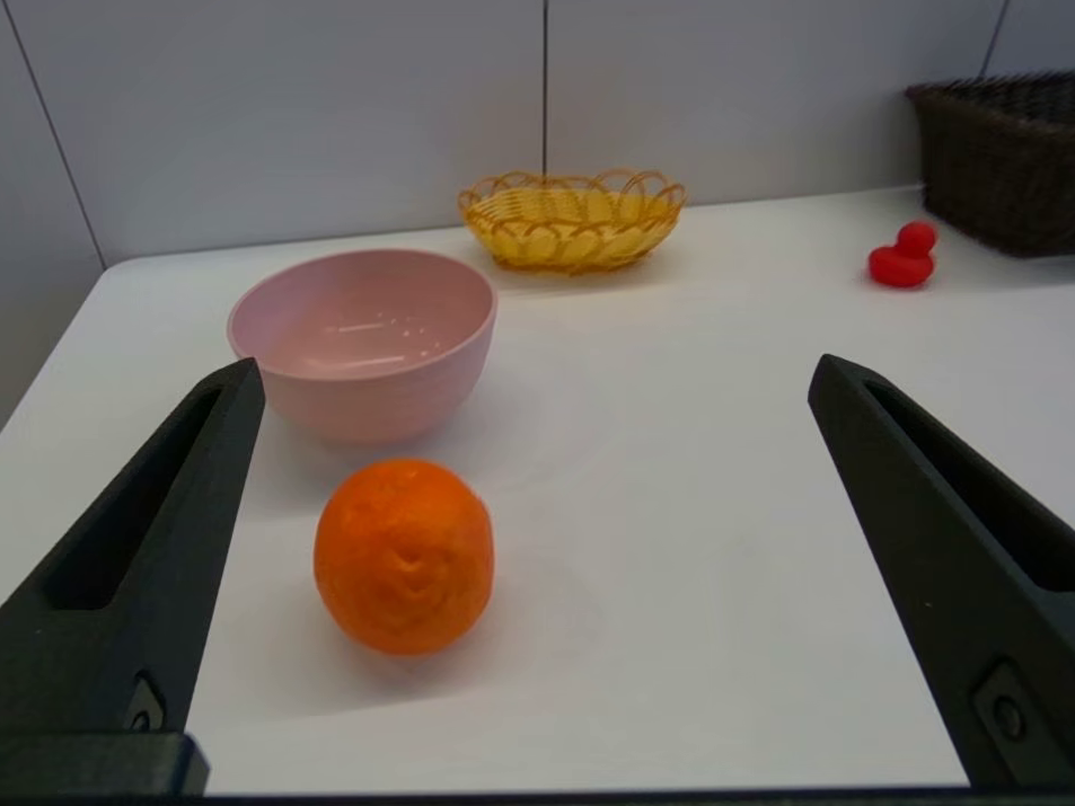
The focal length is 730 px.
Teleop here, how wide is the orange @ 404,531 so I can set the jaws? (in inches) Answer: 2.8 in.
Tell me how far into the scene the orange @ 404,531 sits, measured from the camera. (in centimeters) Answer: 27.4 cm.
